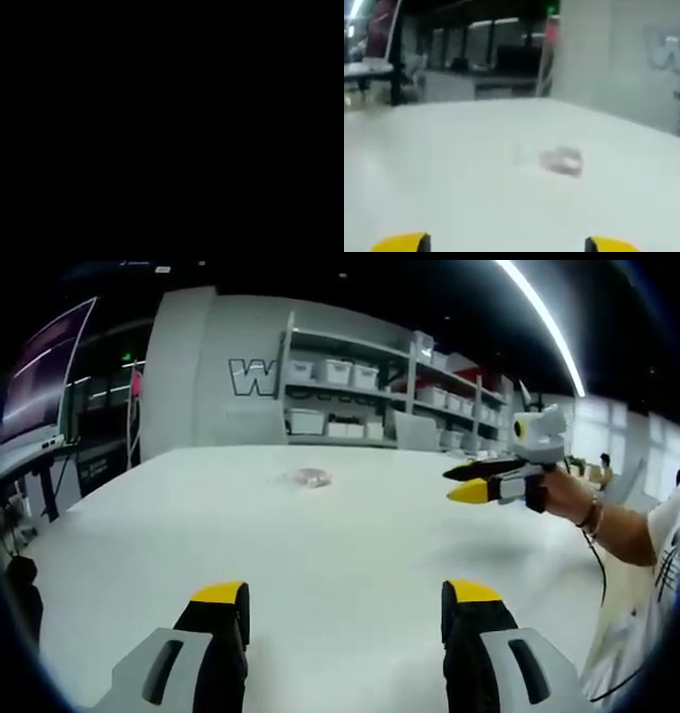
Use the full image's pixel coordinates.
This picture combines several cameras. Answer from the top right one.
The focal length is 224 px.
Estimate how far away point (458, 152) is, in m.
0.427
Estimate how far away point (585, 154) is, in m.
0.465
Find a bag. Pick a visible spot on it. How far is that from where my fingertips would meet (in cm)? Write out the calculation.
Where the fingertips would meet: pixel (519, 223), depth ~ 12.8 cm
Bag: pixel (561, 160), depth ~ 42.1 cm
Ahead = object depth - fingertip depth = 42.1 - 12.8 = 29.3 cm
Right of the fingertips ~ 10.6 cm
Down from the fingertips ~ -0.2 cm
Straight-line distance = sqrt(ahead**2 + right**2 + down**2) = sqrt(29.3**2 + 10.6**2 + (-0.2)**2) = 31.2 cm
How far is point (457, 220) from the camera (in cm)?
24.2
